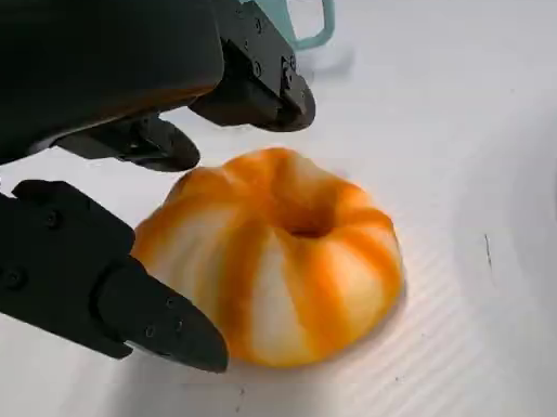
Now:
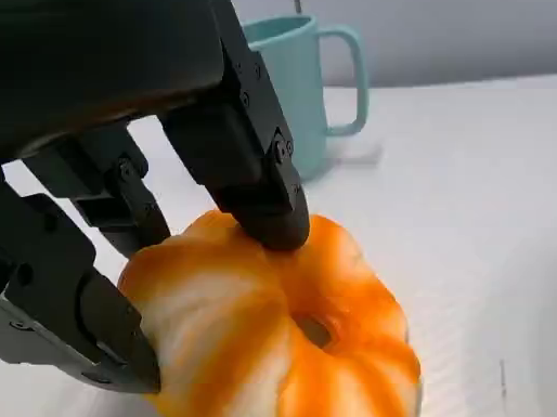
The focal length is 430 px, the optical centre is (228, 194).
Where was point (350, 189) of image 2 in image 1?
[327, 99]
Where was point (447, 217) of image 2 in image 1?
[424, 111]
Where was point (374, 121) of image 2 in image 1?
[342, 27]
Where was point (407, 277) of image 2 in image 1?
[393, 175]
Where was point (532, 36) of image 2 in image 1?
out of view
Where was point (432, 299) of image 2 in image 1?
[418, 191]
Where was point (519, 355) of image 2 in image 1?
[500, 228]
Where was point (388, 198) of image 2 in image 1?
[365, 103]
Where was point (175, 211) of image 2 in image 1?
hidden
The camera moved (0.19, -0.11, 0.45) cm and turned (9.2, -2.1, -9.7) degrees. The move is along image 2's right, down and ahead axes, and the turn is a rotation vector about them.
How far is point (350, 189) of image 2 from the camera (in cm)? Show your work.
In image 1: (327, 99)
Lens distortion: small
Corrected for the turn = (327, 99) rotated by (-9.2, 2.1, 9.7) degrees = (350, 188)
Parallax in y = 188 - 189 = -1 px, too small to triangulate
Depth ≈ 27.3 cm
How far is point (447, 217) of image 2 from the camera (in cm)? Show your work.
In image 1: (424, 111)
Lens distortion: small
Corrected for the turn = (424, 111) rotated by (-9.2, 2.1, 9.7) degrees = (446, 215)
Parallax in y = 215 - 217 = -2 px, too small to triangulate
Depth ≈ 23.0 cm
